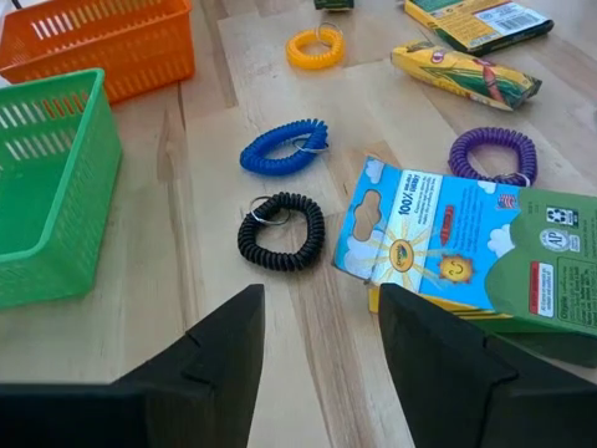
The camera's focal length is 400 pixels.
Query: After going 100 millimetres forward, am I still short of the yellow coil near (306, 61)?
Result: Yes.
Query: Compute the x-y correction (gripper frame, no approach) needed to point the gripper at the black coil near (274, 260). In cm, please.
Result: The gripper should go 1.7 centimetres to the left and 3.3 centimetres down.
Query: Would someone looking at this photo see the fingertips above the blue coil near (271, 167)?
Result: No.
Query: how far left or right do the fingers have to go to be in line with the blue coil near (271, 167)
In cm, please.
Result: About 2.0 centimetres to the left.
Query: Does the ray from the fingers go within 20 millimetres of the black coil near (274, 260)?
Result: No.
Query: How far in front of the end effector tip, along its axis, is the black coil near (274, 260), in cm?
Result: About 9.5 centimetres, forward only.
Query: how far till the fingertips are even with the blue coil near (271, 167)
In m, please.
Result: 0.155 metres.
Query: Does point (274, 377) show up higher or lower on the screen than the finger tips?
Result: Point (274, 377) is lower in the image.
